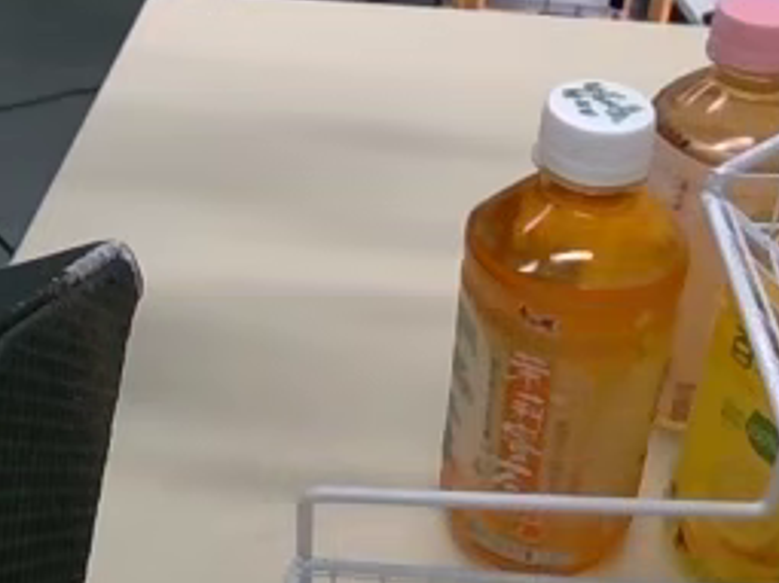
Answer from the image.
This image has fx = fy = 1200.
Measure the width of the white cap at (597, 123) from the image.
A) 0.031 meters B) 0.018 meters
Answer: A)
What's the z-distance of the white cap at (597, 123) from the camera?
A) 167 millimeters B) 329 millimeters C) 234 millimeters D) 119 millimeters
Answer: B)
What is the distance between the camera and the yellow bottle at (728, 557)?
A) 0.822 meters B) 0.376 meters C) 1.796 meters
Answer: B)
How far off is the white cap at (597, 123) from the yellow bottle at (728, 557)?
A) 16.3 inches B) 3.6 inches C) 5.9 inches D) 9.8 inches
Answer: C)
